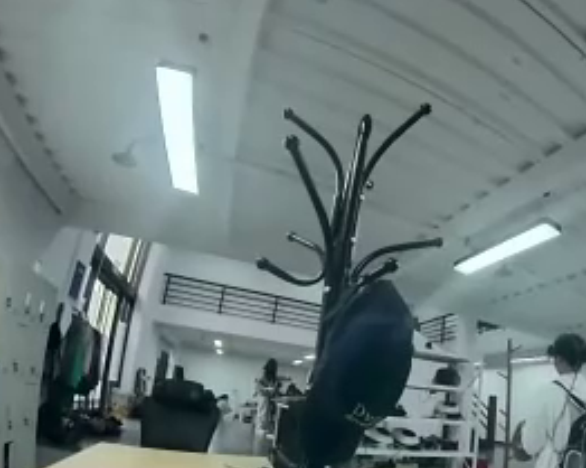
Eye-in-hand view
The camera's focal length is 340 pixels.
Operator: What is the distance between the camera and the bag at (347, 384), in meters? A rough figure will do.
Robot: Close to 0.41m.
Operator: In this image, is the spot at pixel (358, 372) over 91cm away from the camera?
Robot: no
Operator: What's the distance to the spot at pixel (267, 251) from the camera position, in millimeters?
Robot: 4447mm, roughly.
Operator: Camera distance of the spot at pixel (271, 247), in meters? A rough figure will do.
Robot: Approximately 4.32m.
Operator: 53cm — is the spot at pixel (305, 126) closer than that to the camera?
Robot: no
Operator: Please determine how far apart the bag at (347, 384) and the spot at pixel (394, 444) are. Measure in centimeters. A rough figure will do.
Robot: I'd say 352cm.
